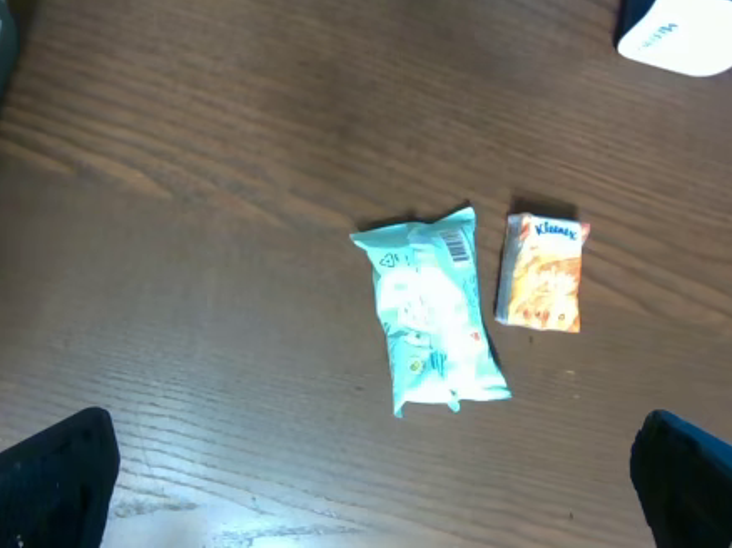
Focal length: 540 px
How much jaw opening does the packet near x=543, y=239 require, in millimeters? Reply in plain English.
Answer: My estimate is 50 mm.
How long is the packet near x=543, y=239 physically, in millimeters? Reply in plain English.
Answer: Approximately 71 mm.
